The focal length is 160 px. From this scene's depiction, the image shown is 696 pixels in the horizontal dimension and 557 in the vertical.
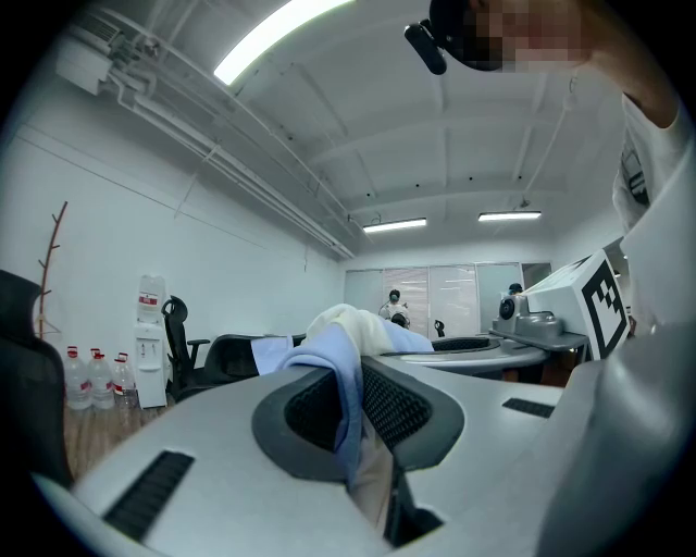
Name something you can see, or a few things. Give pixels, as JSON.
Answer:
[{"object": "cloth", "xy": [339, 370]}]

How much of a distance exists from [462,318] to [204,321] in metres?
4.38

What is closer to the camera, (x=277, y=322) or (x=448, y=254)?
(x=277, y=322)

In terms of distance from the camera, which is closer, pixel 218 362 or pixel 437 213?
pixel 218 362

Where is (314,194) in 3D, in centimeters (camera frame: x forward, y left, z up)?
(271.3, 59.7, 147.2)

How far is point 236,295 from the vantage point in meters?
2.02

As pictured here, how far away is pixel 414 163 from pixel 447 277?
2.41 metres

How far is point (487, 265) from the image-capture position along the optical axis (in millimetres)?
2949

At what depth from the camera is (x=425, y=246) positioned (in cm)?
364.4

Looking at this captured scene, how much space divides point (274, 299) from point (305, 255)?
3.851 feet

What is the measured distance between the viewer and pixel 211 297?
1.71 m

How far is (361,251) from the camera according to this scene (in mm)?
4329

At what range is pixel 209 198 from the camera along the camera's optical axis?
5.397 feet

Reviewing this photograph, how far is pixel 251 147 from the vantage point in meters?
1.93

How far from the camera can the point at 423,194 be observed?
282.1 centimetres

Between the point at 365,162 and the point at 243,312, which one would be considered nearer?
the point at 243,312

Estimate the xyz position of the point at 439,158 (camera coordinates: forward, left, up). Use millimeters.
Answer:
(2094, -1462, 1900)

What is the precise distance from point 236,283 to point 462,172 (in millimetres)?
4125
